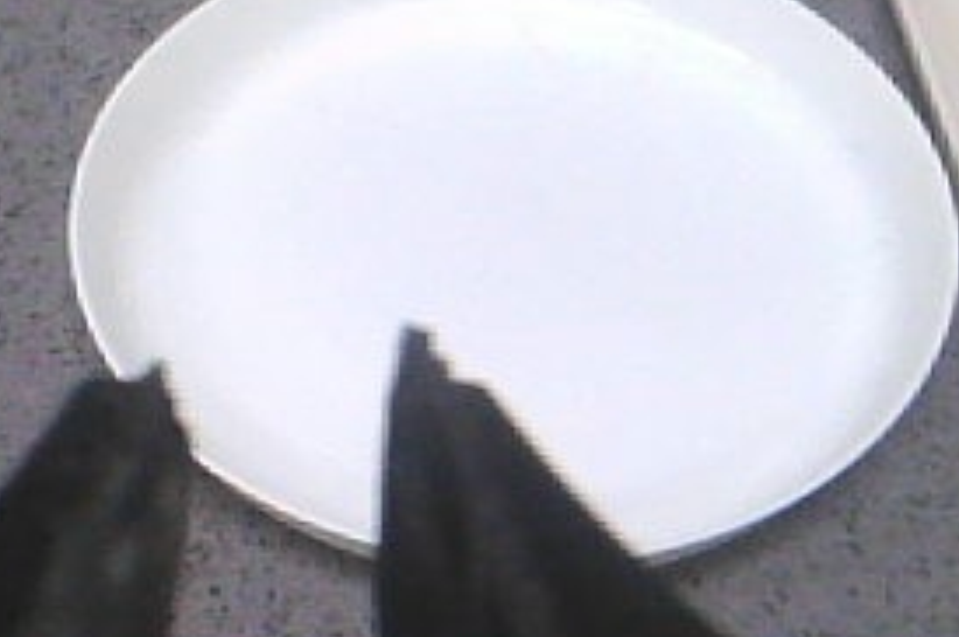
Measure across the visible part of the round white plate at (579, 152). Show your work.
True size ≈ 18.3 cm
Opposite edges: (70, 227), (956, 248)
Apparent size = √((956 − 70)² + (248 − 227)²) = 886 px
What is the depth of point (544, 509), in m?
0.10
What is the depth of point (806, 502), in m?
0.33
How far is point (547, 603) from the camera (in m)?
0.09
